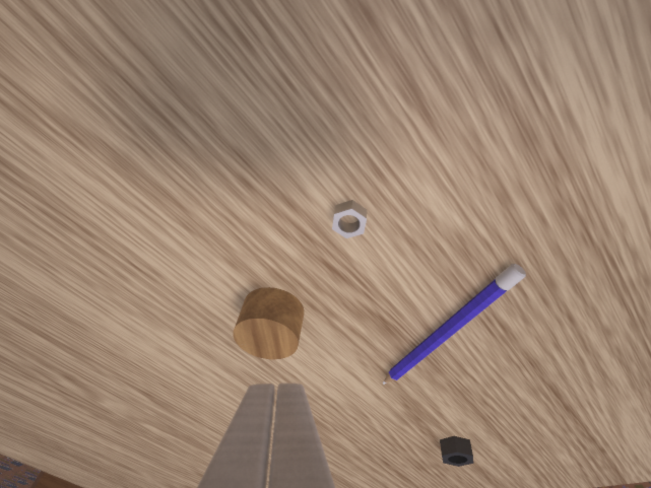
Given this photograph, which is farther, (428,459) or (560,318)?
(428,459)

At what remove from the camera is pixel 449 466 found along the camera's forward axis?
364 mm

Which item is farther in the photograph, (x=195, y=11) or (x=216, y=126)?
(x=216, y=126)

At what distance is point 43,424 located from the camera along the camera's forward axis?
1.343ft

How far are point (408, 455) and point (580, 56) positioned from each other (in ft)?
1.15

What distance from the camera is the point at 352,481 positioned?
41.6 cm

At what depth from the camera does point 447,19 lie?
133mm

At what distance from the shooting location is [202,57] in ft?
0.49

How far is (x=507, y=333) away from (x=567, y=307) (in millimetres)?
37

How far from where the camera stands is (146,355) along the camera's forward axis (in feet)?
0.97

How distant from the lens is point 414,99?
0.497 ft

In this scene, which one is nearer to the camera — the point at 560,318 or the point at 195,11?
the point at 195,11

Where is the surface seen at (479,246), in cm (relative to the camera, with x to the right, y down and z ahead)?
(8.0, 0.1, 19.4)

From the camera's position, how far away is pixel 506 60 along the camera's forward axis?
140 mm

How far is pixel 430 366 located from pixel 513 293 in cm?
8.5

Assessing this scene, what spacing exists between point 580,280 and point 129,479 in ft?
1.92

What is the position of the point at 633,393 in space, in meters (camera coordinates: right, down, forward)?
(0.213, 0.103, 0.260)
